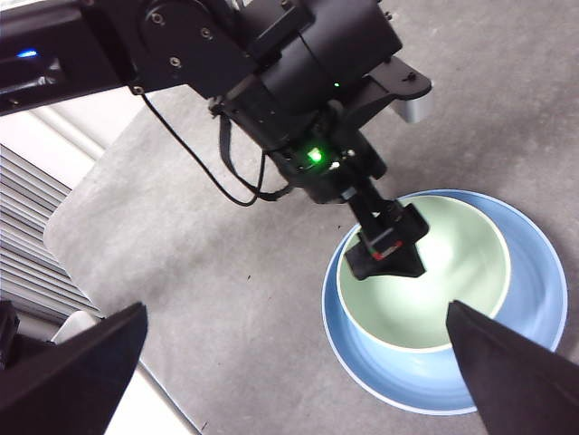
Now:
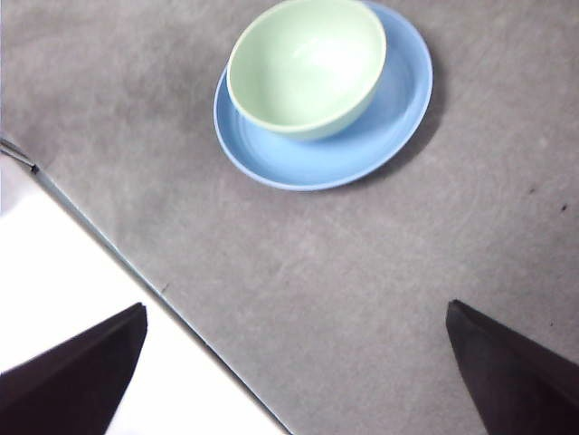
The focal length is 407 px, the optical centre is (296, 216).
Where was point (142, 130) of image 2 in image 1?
[186, 279]
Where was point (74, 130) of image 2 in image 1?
[135, 284]
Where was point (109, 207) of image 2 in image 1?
[160, 350]
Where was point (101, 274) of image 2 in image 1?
[152, 414]
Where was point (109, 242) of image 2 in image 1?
[159, 383]
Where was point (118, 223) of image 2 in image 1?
[166, 365]
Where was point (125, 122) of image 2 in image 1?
[173, 274]
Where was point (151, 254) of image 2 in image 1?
[192, 393]
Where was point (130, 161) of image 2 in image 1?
[177, 308]
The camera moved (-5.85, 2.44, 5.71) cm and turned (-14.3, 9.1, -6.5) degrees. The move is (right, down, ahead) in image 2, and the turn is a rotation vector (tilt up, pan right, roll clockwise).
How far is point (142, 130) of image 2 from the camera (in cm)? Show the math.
In image 1: (186, 279)
Lens distortion: small
Without the rotation = (186, 279) rotated by (14.3, -9.1, 6.5) degrees = (112, 160)
Disparity in x = 112 - 142 = -30 px
Pixels from centre = 112 - 296 = -184 px
Depth = (focal length × move right - pixels from centre × move ahead) / disparity = (407 × (-5.85) - (-184) × 5.71) / (-30) = (-2380.95 - (-1050.64)) / (-30) = -1330.31 / (-30) = 44.3 cm
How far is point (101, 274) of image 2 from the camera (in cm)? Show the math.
In image 1: (152, 414)
Lens distortion: small
Without the rotation = (152, 414) rotated by (14.3, -9.1, 6.5) degrees = (73, 289)
Disparity in x = 73 - 101 = -28 px
Pixels from centre = 73 - 296 = -223 px
Depth = (focal length × move right - pixels from centre × move ahead) / disparity = (407 × (-5.85) - (-223) × 5.71) / (-28) = (-2380.95 - (-1273.33)) / (-28) = -1107.62 / (-28) = 39.6 cm
